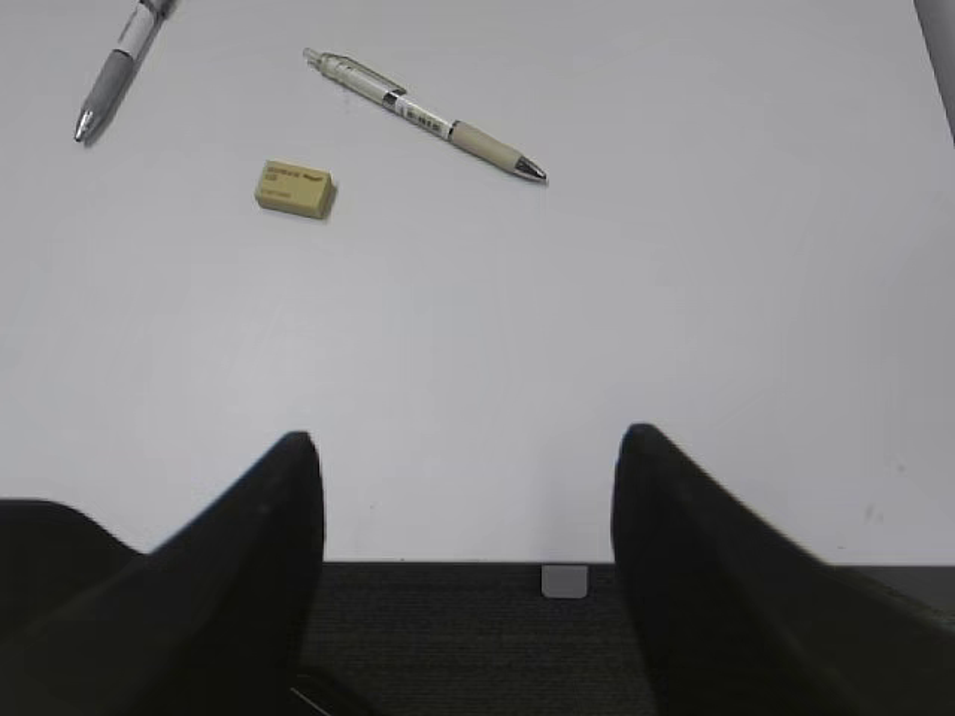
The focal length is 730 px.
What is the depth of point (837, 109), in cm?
39.6
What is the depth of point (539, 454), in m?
0.321
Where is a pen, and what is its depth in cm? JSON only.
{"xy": [363, 81], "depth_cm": 38.2}
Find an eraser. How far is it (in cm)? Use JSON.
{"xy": [293, 190], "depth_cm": 35.4}
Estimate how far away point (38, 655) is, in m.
0.063
